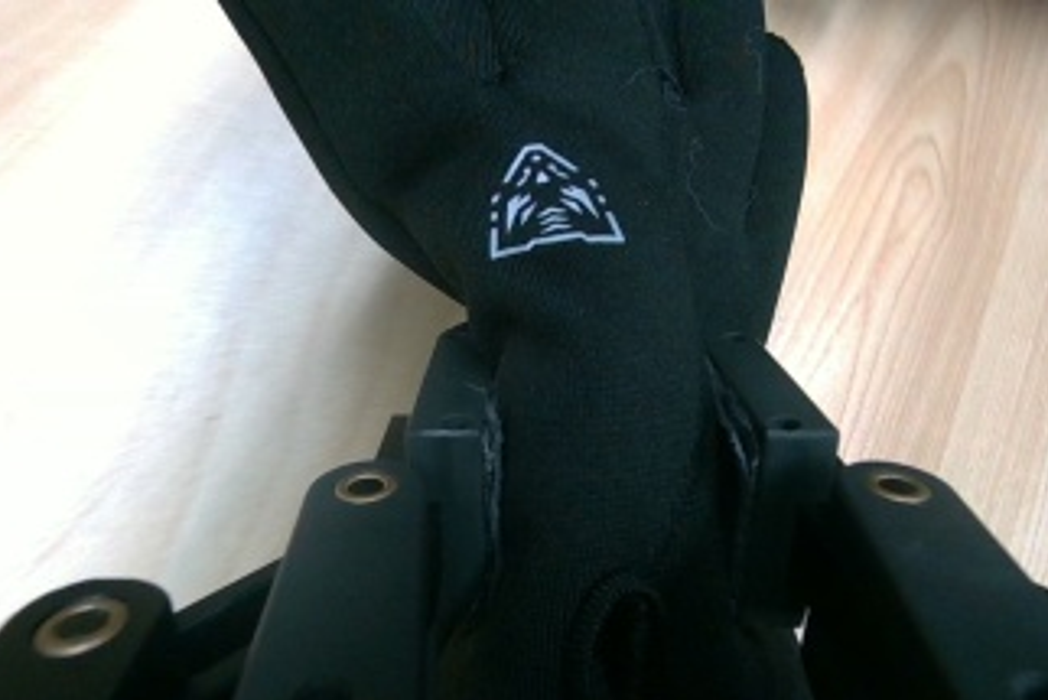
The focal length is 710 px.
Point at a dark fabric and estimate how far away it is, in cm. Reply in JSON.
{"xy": [554, 141], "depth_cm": 9.7}
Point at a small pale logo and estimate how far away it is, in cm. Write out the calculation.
Location: (551, 210)
Opposite edges: (493, 204), (600, 190)
Span in the image = sqrt((600 - 493)^2 + (204 - 190)^2) = 108 px
Physical span ≈ 1.5 cm
Distance from the camera = focal length * physical span / span in the image = 710 * 1.5 / 108 = 9.9 cm
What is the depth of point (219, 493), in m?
0.153
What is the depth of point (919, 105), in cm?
23.8
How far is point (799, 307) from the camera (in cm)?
20.2
